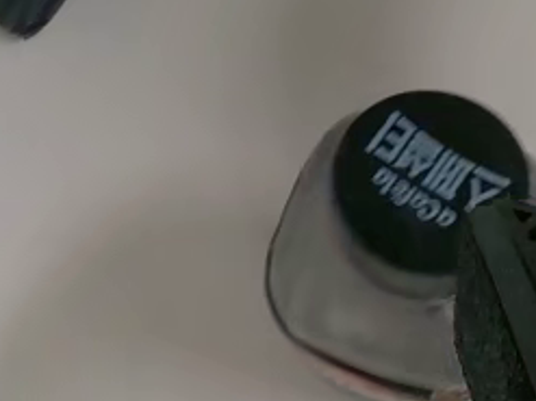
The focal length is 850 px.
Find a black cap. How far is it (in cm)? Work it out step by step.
Pixel: (424, 159)
Edge pixels: (360, 240), (486, 111)
Apparent span = √((486 − 360)² + (240 − 111)²) = 180 px
Actual span ≈ 3.6 cm
Depth = focal length × actual span / apparent span = 850 × 3.6 / 180 = 17.0 cm
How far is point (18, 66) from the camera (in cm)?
36.4
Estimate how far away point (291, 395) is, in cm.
30.7
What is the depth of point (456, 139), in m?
0.168
